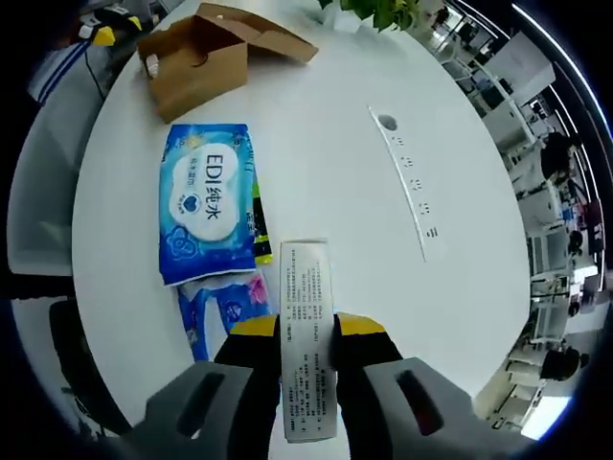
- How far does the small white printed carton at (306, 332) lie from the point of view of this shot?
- 3.6 inches
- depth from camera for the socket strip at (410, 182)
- 11.6 inches
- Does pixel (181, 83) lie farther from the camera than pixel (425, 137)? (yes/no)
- no
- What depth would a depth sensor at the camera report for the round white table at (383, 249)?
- 10.1 inches
